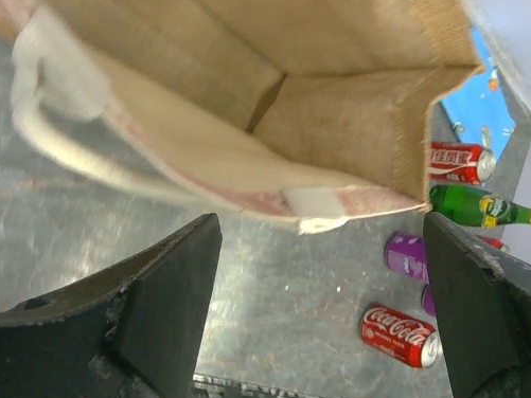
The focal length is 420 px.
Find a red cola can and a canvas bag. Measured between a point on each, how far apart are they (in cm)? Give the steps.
Red cola can: at (409, 339), depth ~ 57.4 cm
Canvas bag: at (272, 55), depth ~ 47.1 cm
Difference across the image ~ 40.8 cm
Depth difference = 57.4 - 47.1 = 10.3 cm
Distance = sqrt(difference across the image**2 + depth difference**2) = sqrt(40.8**2 + 10.3**2) = 42.1 cm
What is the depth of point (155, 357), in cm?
9.1
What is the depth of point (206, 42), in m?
0.43
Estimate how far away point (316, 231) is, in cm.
24.6
